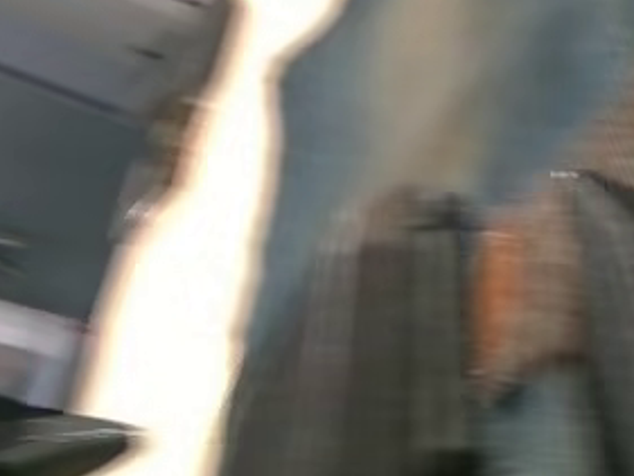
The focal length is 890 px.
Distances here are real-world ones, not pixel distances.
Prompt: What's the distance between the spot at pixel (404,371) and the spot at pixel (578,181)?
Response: 32 millimetres.

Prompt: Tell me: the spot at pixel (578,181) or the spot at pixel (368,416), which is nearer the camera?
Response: The spot at pixel (368,416).

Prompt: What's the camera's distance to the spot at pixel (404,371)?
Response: 64 millimetres.

